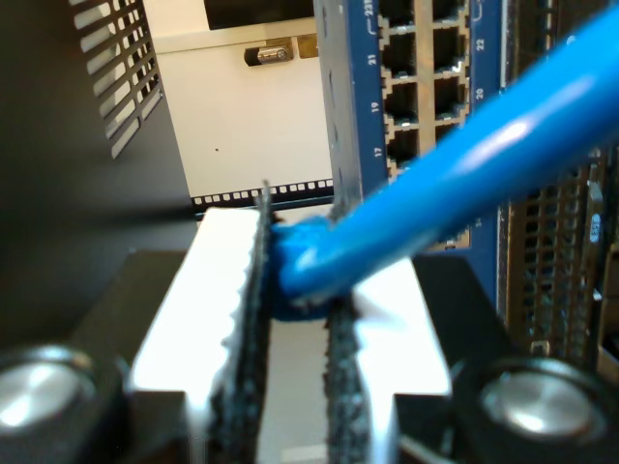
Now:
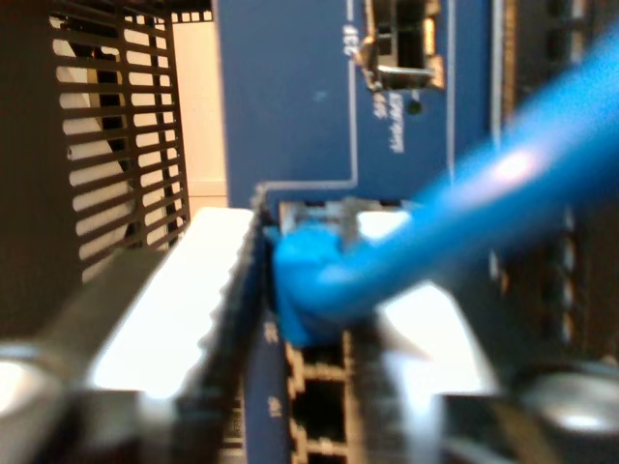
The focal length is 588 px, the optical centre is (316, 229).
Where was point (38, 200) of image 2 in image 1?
[59, 52]
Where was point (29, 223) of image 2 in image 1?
[58, 73]
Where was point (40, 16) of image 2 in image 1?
out of view
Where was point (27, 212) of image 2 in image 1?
[54, 62]
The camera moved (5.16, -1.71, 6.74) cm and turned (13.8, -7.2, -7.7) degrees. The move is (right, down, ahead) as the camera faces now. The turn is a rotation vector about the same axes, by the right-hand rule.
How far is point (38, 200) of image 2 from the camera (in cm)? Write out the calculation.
Same point in image 1: (59, 52)
Lens distortion: small
Without the rotation = (59, 52) rotated by (-13.8, 7.2, 7.7) degrees = (167, 178)
Disparity in x = 167 - 38 = 129 px
Pixels from centre = 167 - 316 = -149 px
Depth = (focal length × move right - pixels from centre × move ahead) / disparity = (588 × 5.16 - (-149) × 6.74) / 129 = (3034.08 - (-1004.26)) / 129 = 4038.34 / 129 = 31.3 cm
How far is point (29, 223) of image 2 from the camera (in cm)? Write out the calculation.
Same point in image 1: (58, 73)
Lens distortion: small
Without the rotation = (58, 73) rotated by (-13.8, 7.2, 7.7) degrees = (162, 196)
Disparity in x = 162 - 29 = 133 px
Pixels from centre = 162 - 316 = -154 px
Depth = (focal length × move right - pixels from centre × move ahead) / disparity = (588 × 5.16 - (-154) × 6.74) / 133 = (3034.08 - (-1037.96)) / 133 = 4072.04 / 133 = 30.6 cm
